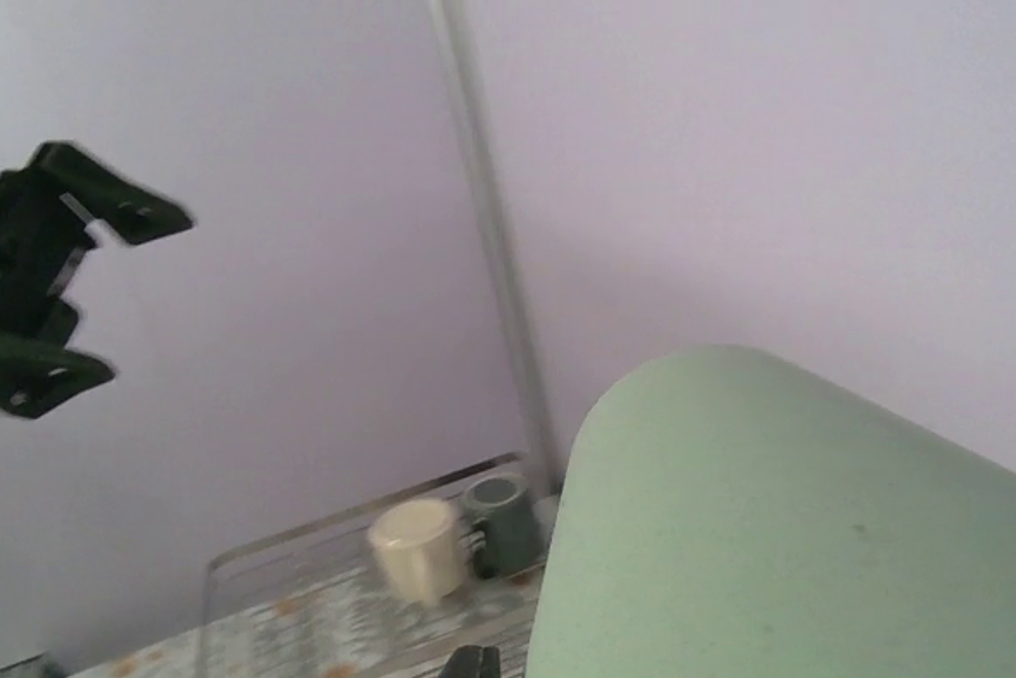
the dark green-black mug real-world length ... 120 millimetres
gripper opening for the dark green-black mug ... 74 millimetres
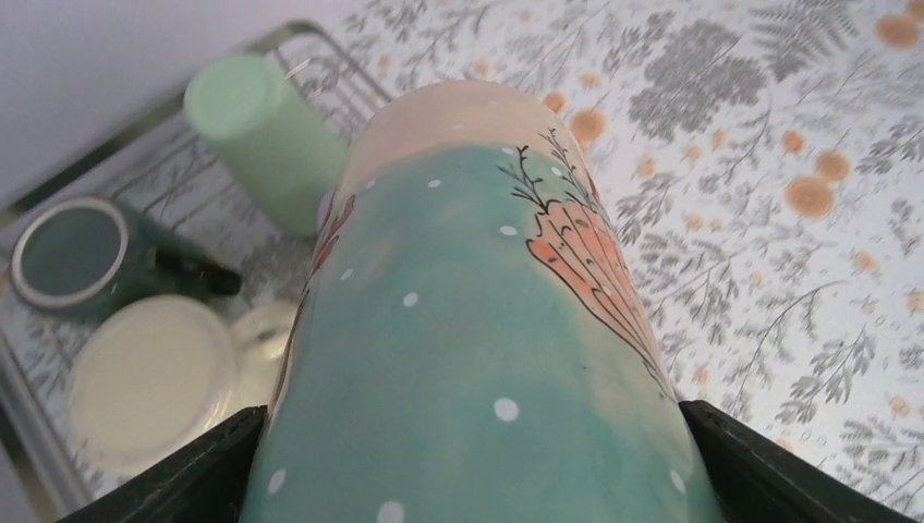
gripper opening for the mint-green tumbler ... 66 millimetres
